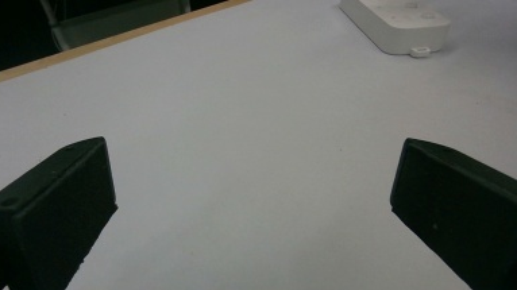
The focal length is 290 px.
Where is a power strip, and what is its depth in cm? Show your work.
Location: (402, 24)
Endpoints: (361, 29), (448, 29)
Size in the image = 448 - 361 = 87 px
Real size ≈ 10.7 cm
Depth = focal length · real size / size in the image = 290 · 10.7 / 87 = 35.7 cm
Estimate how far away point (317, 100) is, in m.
0.293
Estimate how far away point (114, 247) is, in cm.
18.6
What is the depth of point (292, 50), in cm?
38.9
